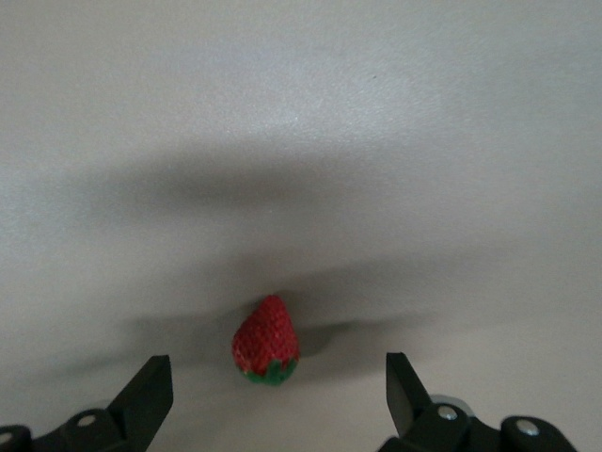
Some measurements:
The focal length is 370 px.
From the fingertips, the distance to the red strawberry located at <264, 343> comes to 11 mm.
